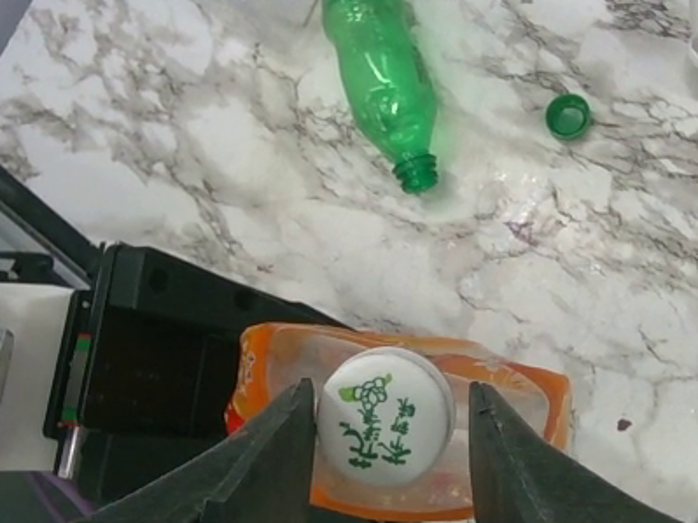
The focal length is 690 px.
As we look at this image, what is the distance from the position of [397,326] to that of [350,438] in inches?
14.16

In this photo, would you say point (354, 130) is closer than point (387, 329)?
No

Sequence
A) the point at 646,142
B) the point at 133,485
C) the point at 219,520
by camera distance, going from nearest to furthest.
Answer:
1. the point at 219,520
2. the point at 133,485
3. the point at 646,142

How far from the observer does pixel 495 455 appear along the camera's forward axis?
0.098 m

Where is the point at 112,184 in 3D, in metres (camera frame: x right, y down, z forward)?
(-0.205, -0.066, 0.628)

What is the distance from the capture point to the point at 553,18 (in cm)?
48.9

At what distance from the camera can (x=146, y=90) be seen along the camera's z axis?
628 millimetres

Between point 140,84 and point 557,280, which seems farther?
point 140,84

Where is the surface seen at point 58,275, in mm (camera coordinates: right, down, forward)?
(-256, 14, 635)

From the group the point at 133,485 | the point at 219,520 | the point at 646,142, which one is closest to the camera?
the point at 219,520

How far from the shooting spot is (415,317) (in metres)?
0.498

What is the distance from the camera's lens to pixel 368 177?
529mm

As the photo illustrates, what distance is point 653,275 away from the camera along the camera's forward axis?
0.436 metres

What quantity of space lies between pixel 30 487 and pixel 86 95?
351 mm

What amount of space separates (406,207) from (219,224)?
16.2cm

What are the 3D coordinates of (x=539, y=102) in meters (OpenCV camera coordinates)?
(0.136, -0.113, 0.484)

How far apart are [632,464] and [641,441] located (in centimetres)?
1.6

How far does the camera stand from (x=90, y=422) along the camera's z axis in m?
0.223

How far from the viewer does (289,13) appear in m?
0.556

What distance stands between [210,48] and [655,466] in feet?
1.574

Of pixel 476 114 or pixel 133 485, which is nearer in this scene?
pixel 133 485

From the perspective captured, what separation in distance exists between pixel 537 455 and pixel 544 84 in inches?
17.07

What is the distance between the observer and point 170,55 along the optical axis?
622mm
